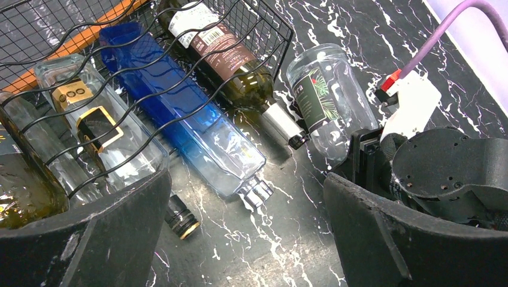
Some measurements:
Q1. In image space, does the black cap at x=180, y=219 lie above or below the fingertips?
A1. Below.

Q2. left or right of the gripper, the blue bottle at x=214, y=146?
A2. Left.

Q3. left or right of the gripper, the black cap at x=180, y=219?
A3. Left.

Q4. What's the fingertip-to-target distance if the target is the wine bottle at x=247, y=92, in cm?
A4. 22.9 centimeters.

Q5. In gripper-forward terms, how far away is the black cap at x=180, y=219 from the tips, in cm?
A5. 4.3 centimeters.

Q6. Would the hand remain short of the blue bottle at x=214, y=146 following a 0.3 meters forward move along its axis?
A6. No.

